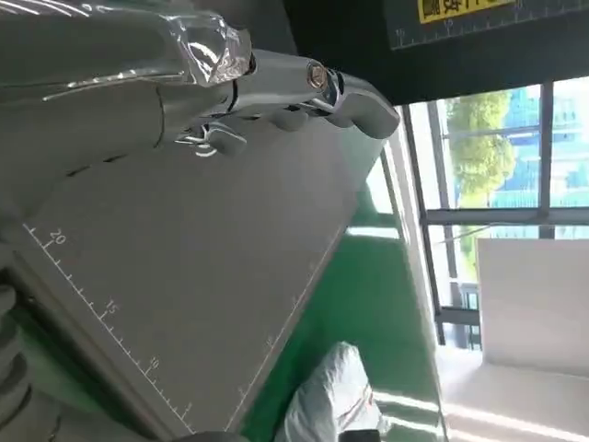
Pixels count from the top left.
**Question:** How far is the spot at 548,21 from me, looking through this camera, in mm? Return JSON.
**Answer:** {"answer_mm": 296}

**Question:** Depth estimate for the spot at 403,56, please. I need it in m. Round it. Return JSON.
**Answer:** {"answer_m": 0.35}

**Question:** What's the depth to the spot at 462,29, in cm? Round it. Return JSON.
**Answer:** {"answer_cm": 32}

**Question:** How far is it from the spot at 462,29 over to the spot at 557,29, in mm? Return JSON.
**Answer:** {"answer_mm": 68}

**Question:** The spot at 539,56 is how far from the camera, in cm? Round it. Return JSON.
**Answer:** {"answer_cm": 31}

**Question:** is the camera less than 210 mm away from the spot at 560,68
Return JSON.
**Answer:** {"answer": false}

